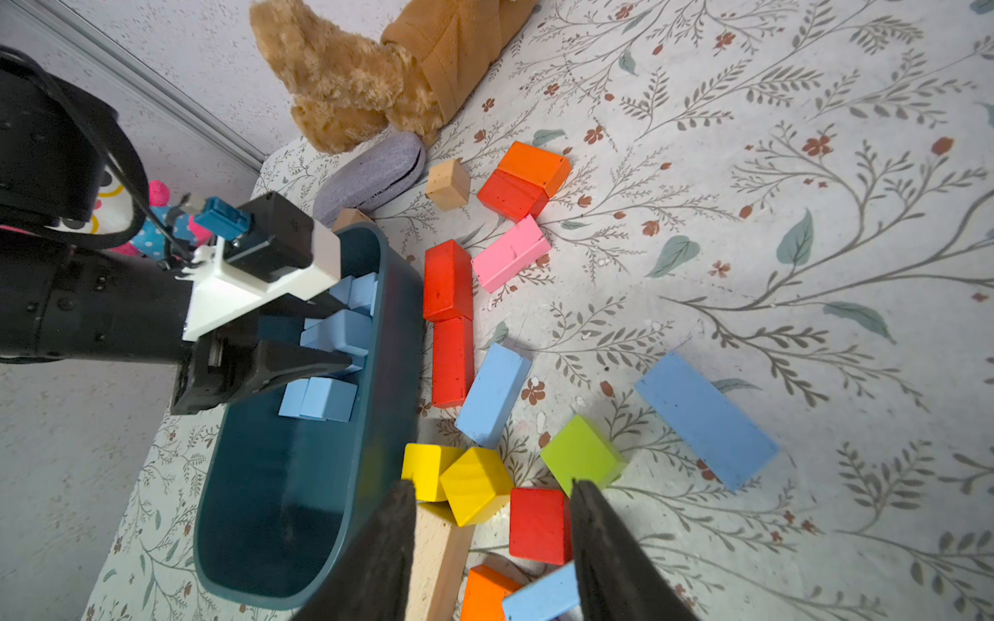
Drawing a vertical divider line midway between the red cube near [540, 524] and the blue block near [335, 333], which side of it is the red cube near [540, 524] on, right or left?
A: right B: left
A
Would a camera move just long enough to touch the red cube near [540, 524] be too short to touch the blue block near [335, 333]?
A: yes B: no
A
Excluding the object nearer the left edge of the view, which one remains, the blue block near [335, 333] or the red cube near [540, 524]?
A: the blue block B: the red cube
B
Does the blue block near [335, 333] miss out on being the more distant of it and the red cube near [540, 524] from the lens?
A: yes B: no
B
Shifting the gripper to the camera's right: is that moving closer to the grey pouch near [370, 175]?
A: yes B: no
B
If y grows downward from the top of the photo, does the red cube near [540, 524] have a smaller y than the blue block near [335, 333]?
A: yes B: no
B
